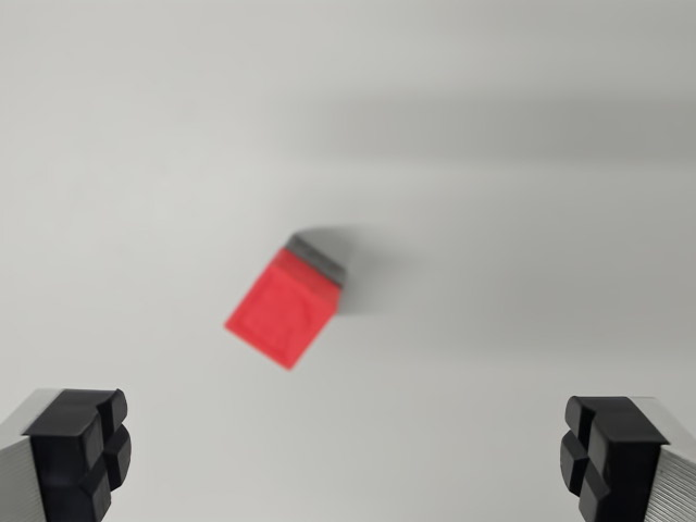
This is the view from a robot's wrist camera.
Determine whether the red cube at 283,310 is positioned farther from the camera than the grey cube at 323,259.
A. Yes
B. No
B
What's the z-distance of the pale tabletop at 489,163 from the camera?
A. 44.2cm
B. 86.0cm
A
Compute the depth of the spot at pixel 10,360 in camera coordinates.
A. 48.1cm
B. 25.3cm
A
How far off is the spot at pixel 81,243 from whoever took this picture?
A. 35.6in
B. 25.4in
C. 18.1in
C
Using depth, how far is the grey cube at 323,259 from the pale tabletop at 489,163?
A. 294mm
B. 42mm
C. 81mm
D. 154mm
D
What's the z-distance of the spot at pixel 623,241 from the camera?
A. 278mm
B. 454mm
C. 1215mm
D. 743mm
B
